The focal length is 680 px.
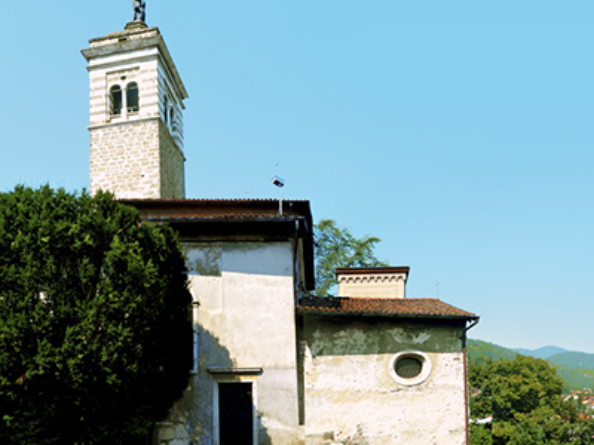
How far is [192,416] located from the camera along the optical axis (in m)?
16.4

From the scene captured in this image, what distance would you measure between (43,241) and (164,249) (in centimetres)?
257

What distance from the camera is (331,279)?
41327 mm

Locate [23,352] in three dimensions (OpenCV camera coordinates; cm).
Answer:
(-515, 244, 1231)

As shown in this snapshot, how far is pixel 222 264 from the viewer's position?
1732cm

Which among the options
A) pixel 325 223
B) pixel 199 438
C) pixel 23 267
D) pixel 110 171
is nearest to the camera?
pixel 23 267

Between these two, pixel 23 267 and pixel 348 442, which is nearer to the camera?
pixel 23 267

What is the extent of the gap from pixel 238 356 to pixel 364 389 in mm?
3298

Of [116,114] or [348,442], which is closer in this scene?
[348,442]

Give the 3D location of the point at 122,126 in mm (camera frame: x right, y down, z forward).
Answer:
(-6705, -3682, 25464)

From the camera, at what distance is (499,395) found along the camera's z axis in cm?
5250

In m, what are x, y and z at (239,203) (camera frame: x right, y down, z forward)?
(-1.71, -0.55, 19.90)

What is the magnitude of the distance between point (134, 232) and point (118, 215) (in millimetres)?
491

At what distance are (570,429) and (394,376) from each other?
115ft

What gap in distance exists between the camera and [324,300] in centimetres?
1875

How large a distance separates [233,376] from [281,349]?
135 centimetres

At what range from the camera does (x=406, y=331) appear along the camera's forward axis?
17621 millimetres

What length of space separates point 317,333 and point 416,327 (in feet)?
8.35

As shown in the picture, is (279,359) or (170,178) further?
(170,178)

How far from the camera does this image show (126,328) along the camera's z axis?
42.2 feet

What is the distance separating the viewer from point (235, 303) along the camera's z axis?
56.2 feet

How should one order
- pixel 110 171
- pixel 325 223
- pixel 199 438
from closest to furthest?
1. pixel 199 438
2. pixel 110 171
3. pixel 325 223

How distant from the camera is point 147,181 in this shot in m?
24.9
